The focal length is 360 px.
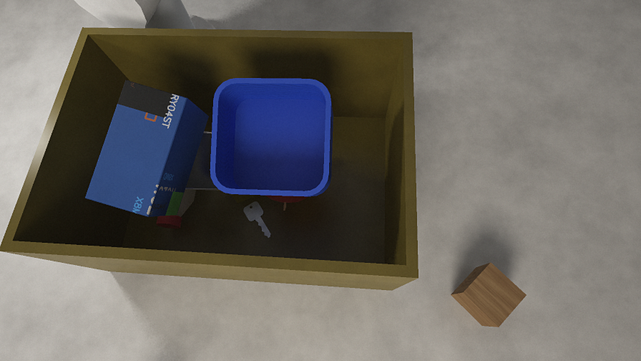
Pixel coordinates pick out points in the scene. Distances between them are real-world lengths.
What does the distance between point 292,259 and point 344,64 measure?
0.247m

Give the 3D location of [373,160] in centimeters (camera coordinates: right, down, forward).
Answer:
(7.7, -3.0, 52.2)

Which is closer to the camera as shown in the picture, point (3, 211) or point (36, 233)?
point (36, 233)

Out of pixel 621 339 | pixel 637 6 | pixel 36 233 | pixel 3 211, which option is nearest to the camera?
pixel 36 233

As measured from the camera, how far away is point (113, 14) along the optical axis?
44.4 cm

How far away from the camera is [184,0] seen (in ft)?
2.149

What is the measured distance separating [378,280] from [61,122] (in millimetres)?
370

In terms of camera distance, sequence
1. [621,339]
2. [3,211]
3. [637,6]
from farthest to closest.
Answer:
[637,6], [3,211], [621,339]

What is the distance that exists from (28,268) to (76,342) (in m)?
0.130

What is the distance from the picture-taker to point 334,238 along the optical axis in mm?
485

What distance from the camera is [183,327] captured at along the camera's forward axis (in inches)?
18.07

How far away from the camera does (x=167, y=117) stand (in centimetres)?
35.7

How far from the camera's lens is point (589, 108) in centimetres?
53.5

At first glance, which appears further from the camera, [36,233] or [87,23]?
[87,23]

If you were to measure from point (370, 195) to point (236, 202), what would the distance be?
0.190m

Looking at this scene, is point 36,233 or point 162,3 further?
point 162,3

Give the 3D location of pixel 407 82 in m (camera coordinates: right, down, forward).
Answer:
(0.089, -0.101, 0.370)

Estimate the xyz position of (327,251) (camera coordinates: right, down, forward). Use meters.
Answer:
(0.009, 0.095, 0.480)

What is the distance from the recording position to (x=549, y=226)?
1.569ft

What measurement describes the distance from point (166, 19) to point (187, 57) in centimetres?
8.9

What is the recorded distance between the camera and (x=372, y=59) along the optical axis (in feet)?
1.388

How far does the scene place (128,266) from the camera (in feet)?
1.268

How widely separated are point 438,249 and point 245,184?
266 millimetres
